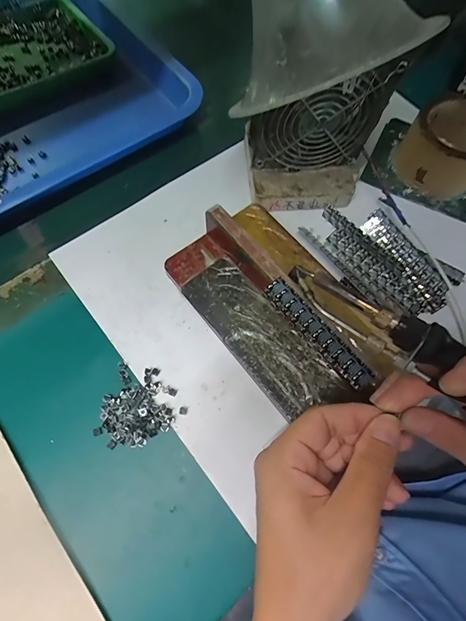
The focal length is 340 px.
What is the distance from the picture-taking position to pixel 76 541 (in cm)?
25.8

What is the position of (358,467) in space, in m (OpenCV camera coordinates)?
(0.068, 0.085, 0.182)

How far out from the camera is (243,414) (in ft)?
0.981

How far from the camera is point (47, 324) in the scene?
0.325 m

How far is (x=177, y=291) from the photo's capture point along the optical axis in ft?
1.118

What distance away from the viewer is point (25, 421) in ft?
0.942

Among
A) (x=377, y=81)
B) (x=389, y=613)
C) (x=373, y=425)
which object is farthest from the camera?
(x=377, y=81)

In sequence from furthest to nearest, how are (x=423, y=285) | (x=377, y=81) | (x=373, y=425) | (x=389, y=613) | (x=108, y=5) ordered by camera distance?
(x=108, y=5) → (x=423, y=285) → (x=377, y=81) → (x=389, y=613) → (x=373, y=425)

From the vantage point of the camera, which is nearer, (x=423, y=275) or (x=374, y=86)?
(x=374, y=86)

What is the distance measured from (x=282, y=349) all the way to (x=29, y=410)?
0.747 feet

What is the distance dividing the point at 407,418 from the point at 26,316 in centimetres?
33.4

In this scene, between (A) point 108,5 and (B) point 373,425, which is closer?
(B) point 373,425

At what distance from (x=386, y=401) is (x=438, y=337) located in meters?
0.049

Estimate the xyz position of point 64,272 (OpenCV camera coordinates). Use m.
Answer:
(-0.171, -0.038, 0.343)

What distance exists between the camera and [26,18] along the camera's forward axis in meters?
0.473

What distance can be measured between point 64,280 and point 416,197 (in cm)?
40.7

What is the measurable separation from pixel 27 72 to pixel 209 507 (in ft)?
1.835

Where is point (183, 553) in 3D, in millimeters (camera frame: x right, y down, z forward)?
(-38, 188, 261)

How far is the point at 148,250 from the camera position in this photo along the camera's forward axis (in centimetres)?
35.7

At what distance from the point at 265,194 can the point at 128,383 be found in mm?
241

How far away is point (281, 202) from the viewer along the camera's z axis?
1.223 feet

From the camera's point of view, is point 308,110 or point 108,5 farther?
point 108,5

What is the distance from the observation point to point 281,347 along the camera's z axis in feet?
1.013
